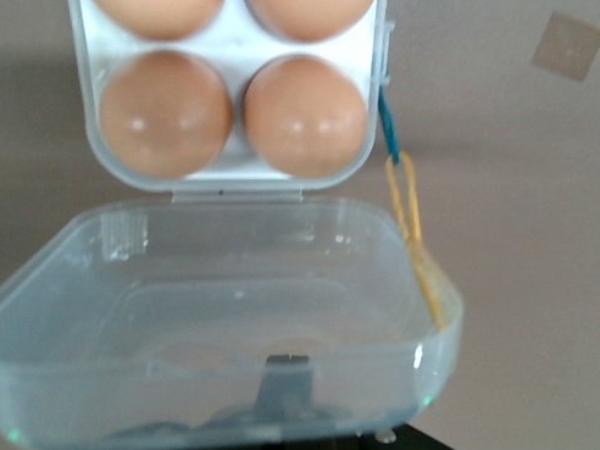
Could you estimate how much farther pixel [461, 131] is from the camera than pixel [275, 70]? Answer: 0.059 m
